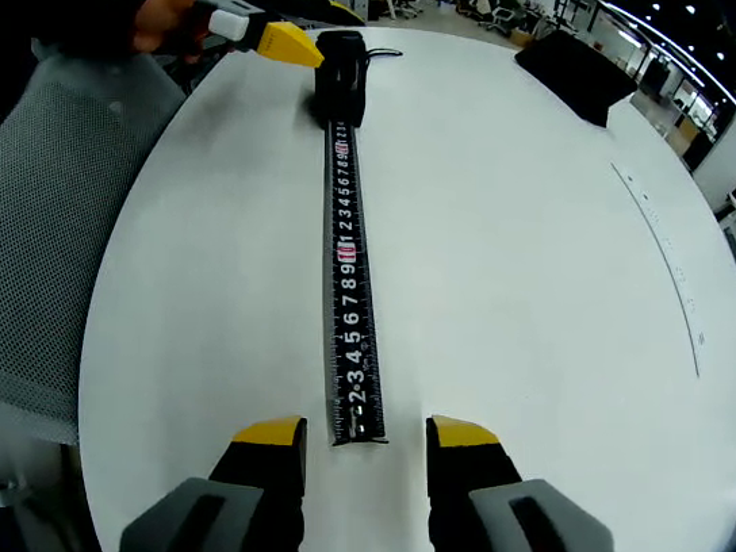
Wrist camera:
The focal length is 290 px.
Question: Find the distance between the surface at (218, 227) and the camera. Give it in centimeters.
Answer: 18.3 centimeters

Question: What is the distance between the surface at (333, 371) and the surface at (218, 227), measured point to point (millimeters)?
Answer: 130 millimeters

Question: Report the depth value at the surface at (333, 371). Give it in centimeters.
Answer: 13.7 centimeters

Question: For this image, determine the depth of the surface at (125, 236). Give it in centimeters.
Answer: 18.0 centimeters

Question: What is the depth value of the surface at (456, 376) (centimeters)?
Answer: 14.5 centimeters

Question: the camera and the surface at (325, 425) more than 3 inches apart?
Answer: yep

